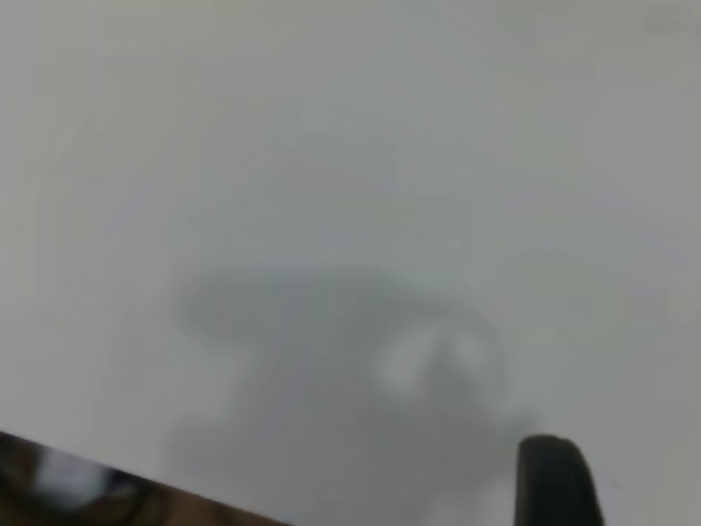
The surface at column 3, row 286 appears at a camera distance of 42.9 cm.
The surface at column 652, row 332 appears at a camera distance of 41.6 cm.
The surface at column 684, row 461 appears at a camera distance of 41.0 cm.
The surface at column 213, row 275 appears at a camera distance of 42.5 cm.
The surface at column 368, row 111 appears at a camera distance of 42.9 cm.
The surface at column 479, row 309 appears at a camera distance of 41.9 cm.
